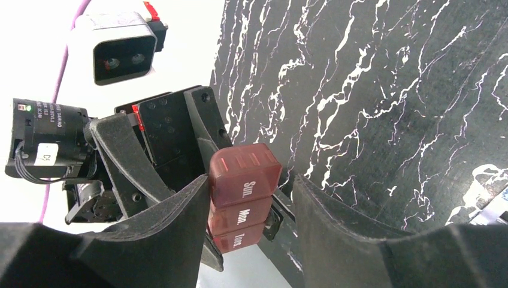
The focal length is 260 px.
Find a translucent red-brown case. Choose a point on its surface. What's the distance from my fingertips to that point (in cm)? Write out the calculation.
Where the fingertips would meet: pixel (251, 180), depth ≈ 14.9 cm
Translucent red-brown case: pixel (245, 168), depth ≈ 14.1 cm
Ahead = object depth - fingertip depth = 14.1 - 14.9 = -0.8 cm
Right of the fingertips ≈ -0.3 cm
Down from the fingertips ≈ -0.7 cm
Straight-line distance = √(ahead² + right² + down²) = √((-0.8)² + (-0.3)² + (-0.7)²) = 1.1 cm
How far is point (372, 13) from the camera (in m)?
0.335
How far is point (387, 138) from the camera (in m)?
0.334
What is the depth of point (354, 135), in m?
0.370
